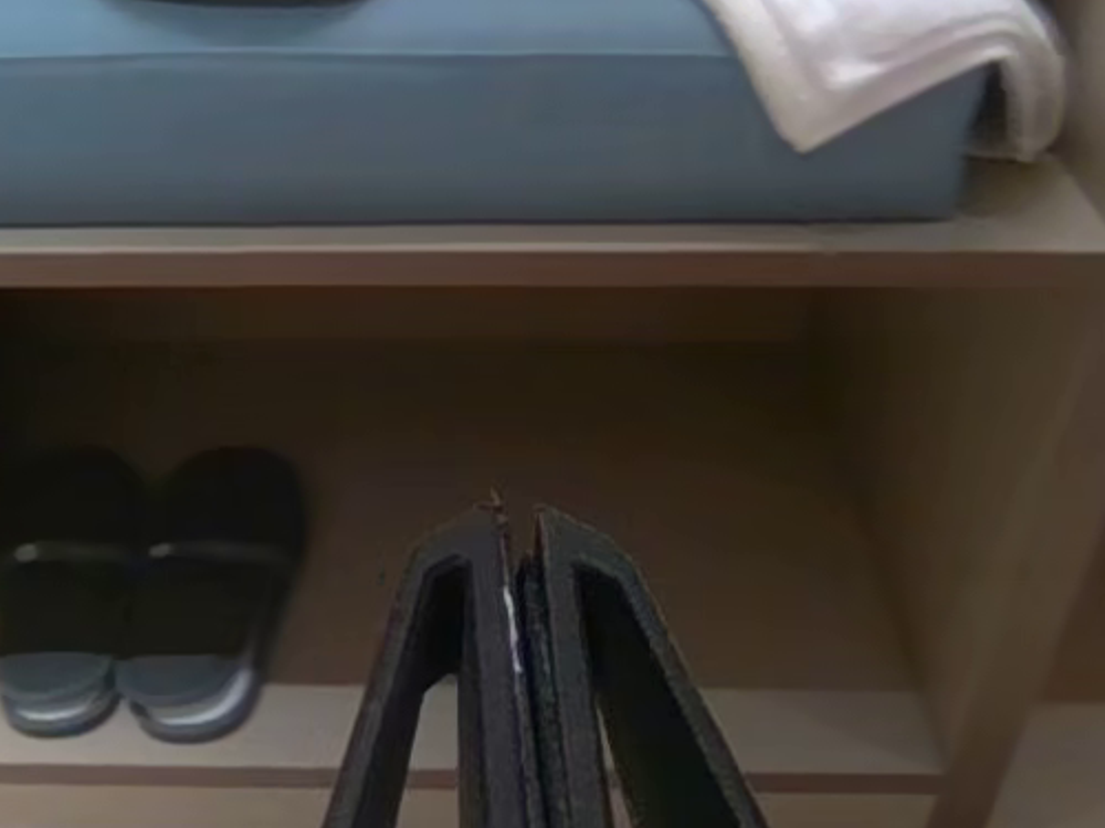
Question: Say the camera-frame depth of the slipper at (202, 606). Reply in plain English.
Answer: Somewhere near 953 mm.

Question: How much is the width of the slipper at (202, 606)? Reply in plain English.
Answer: 97 mm, roughly.

